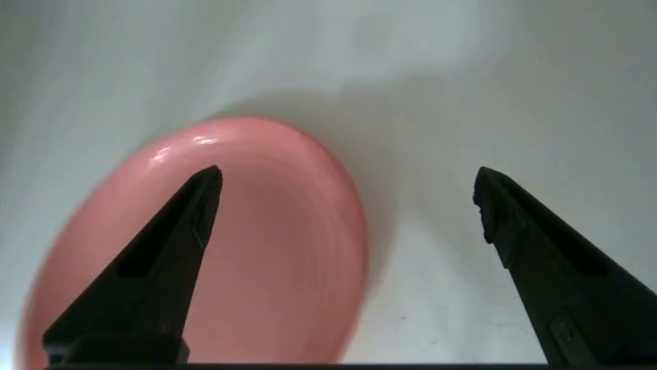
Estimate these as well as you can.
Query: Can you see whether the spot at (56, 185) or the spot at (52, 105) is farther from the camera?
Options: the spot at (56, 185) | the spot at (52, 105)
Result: the spot at (52, 105)
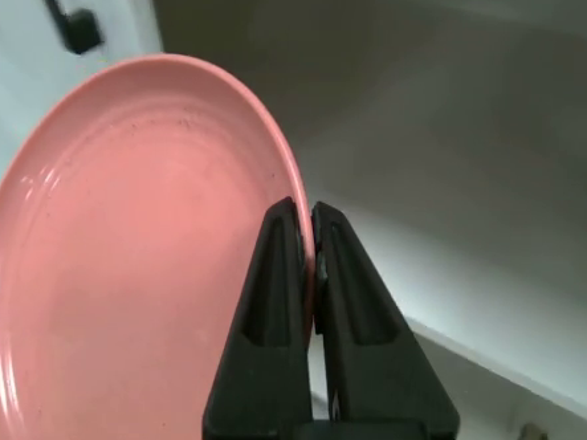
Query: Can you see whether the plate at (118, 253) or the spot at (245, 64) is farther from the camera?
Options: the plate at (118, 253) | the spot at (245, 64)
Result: the spot at (245, 64)
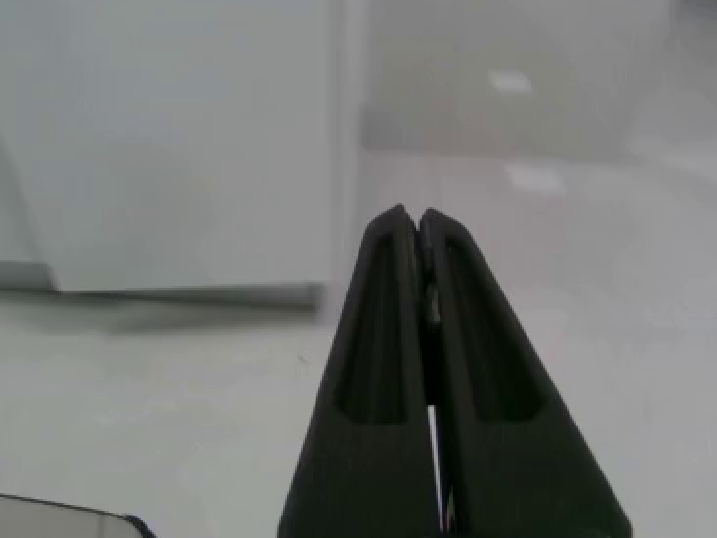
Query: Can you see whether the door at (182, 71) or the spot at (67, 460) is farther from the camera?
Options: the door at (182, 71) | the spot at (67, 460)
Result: the spot at (67, 460)
